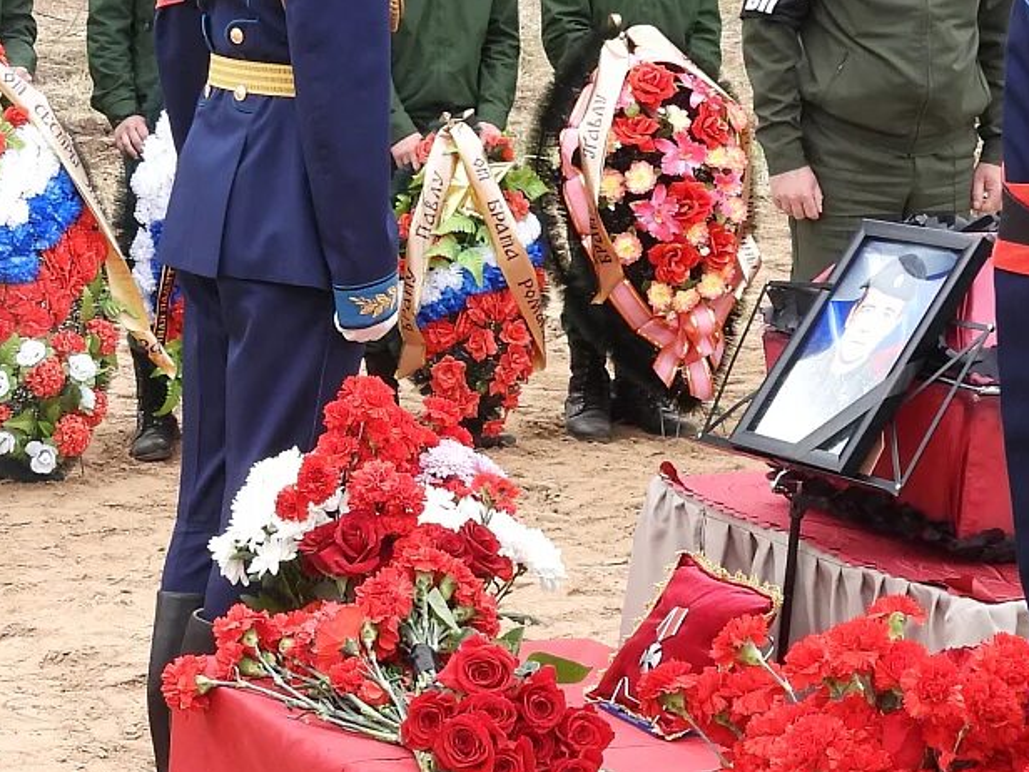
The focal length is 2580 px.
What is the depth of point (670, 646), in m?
3.90
